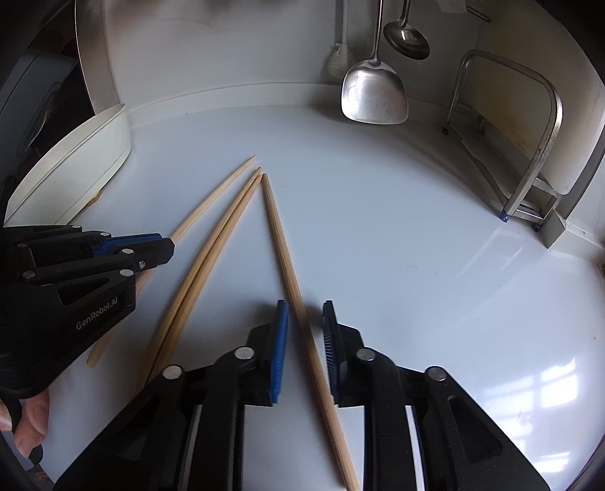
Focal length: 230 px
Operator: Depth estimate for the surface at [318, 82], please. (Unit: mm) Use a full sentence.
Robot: The surface at [318, 82] lies at roughly 304 mm from the camera.
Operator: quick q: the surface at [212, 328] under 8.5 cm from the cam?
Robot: no
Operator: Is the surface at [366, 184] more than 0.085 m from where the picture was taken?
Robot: yes
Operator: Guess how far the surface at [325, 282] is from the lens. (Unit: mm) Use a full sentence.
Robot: The z-distance from the camera to the surface at [325, 282] is 140 mm.
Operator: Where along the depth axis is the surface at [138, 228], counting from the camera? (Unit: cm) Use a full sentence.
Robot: The surface at [138, 228] lies at roughly 16.7 cm from the camera.
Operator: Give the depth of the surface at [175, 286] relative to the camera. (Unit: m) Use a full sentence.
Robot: Looking through the camera, the surface at [175, 286] is about 0.136 m away.
